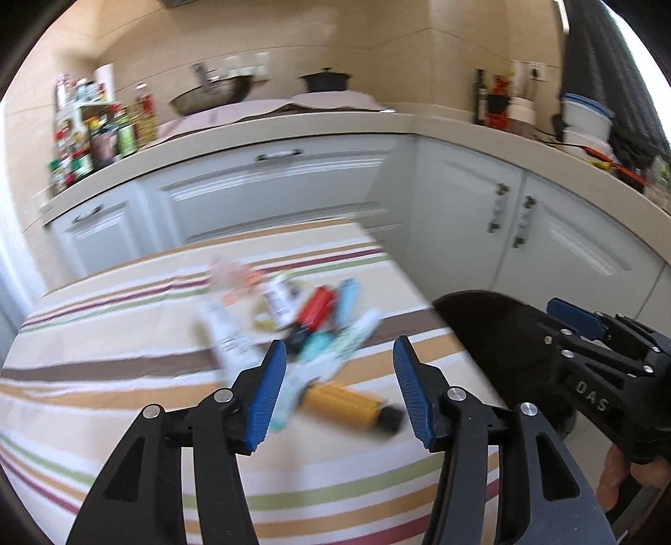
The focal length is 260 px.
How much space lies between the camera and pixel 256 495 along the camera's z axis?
4.60 inches

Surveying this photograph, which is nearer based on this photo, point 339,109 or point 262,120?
point 262,120

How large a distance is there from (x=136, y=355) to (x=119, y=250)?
574 mm

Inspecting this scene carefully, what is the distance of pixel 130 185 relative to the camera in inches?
18.46

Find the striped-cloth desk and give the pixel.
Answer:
[105, 348]

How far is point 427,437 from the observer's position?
6.6 centimetres

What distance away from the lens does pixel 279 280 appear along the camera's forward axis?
0.820 feet

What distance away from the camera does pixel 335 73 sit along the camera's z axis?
2.267 feet

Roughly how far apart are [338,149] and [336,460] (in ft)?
2.252

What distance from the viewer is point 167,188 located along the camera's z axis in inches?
20.93

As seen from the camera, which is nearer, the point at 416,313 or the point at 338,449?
the point at 338,449

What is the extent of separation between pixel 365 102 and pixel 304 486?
881 millimetres

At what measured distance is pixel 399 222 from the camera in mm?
853

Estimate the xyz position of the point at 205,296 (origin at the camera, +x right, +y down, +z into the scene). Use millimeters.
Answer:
(-160, 18, 279)

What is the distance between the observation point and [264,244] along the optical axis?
0.369 m

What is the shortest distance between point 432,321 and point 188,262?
1.114 ft

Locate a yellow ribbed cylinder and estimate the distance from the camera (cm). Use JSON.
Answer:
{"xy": [344, 404], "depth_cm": 15.6}

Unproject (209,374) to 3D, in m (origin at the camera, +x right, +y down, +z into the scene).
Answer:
(-0.112, 0.081, 0.194)

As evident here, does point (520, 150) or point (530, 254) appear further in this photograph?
point (530, 254)
